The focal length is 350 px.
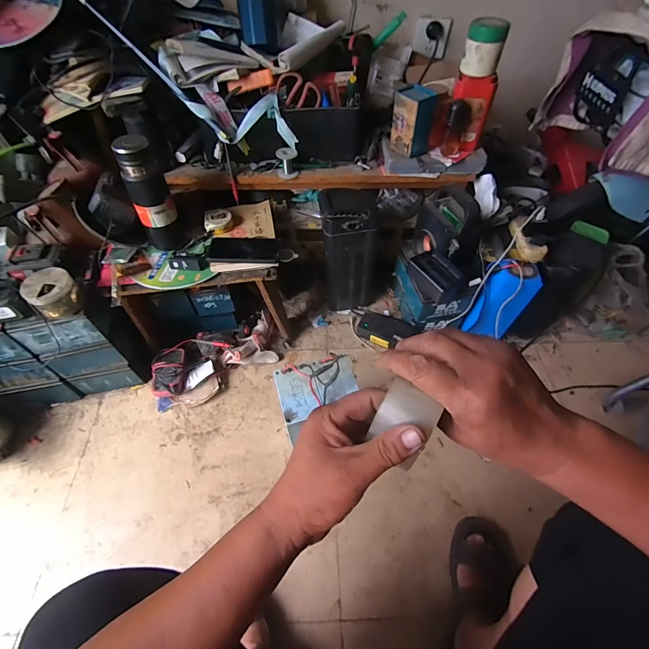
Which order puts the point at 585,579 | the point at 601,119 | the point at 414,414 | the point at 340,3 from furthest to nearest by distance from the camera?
the point at 340,3
the point at 601,119
the point at 585,579
the point at 414,414

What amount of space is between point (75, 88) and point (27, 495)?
0.89 metres

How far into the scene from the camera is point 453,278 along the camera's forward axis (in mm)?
827

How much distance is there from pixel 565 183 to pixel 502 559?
3.693 ft

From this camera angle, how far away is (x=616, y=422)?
0.89 meters

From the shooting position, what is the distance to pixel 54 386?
88.2cm

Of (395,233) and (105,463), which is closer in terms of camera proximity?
(105,463)

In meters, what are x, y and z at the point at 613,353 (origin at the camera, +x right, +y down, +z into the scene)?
(0.855, 0.086, 1.035)

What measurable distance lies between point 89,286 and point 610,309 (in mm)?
1329

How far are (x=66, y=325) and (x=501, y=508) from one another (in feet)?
3.30

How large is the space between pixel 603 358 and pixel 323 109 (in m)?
1.03

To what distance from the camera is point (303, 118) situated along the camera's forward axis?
2.648ft

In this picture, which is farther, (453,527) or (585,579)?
(453,527)

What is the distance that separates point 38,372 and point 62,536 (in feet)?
1.19

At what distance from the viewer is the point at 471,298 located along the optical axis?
0.92m

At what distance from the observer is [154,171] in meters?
0.73

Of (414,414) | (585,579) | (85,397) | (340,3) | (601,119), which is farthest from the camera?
(85,397)

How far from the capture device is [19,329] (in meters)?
0.72

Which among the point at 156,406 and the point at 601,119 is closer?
the point at 601,119

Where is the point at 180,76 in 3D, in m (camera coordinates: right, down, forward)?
(-0.302, -0.520, 0.734)

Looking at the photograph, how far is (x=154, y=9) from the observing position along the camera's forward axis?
77.3cm

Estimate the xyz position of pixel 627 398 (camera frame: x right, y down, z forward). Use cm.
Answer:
(73.5, 17.8, 84.9)

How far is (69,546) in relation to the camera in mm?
729
